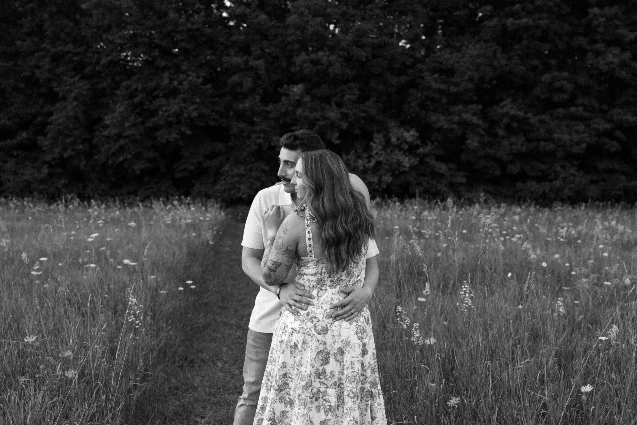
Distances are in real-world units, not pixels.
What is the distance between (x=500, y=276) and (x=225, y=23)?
1806 cm

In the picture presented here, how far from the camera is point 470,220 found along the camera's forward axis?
951 cm

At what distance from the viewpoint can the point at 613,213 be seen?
1149 centimetres

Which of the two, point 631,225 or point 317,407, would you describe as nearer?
point 317,407

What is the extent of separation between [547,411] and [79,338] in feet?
9.80

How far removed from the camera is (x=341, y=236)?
94.3 inches

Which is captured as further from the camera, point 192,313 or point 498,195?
point 498,195

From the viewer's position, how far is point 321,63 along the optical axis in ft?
61.7

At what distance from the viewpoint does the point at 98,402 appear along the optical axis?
2.90 m

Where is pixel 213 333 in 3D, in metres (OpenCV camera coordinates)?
(-1.19, 1.36, 5.65)

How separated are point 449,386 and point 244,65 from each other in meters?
17.9

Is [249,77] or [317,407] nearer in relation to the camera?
[317,407]

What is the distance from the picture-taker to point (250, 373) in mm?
2849

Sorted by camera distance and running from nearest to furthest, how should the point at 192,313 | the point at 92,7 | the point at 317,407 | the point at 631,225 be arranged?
the point at 317,407
the point at 192,313
the point at 631,225
the point at 92,7

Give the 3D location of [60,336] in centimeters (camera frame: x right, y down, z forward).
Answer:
(-176, 85, 341)

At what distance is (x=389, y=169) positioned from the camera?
19609 millimetres

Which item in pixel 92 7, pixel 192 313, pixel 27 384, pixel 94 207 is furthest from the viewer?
pixel 92 7

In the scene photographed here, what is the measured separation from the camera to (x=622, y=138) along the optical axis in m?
20.3

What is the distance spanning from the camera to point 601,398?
2.81 m

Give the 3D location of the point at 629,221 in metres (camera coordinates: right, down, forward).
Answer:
(5.96, 0.16, 9.75)

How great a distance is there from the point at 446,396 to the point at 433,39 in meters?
20.5

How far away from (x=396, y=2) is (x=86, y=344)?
20997 millimetres

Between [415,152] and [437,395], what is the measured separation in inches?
705
